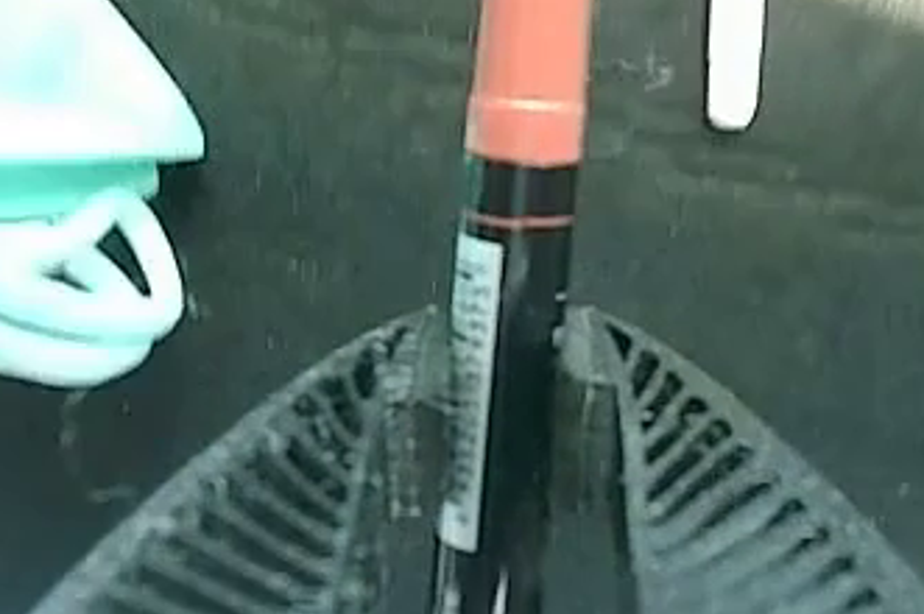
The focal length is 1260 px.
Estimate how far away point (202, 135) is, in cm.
29.0
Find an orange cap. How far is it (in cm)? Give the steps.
Location: (534, 29)
Edge pixels: (481, 7), (590, 18)
Span in pixels = sqrt((590 - 481)^2 + (18 - 7)^2) = 110 px
True span ≈ 1.2 cm
Depth = focal length * true span / span in pixels = 1260 * 1.2 / 110 = 13.7 cm
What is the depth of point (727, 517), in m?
0.10
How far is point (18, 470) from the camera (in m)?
0.28
